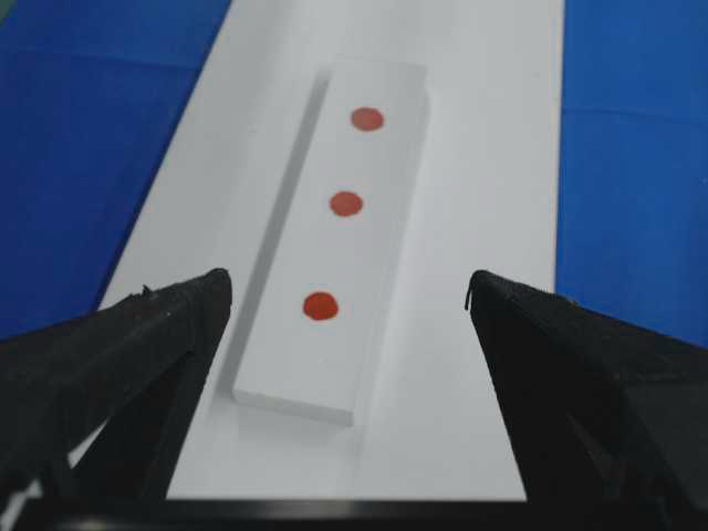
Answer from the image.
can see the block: 1.
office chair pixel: Not visible.
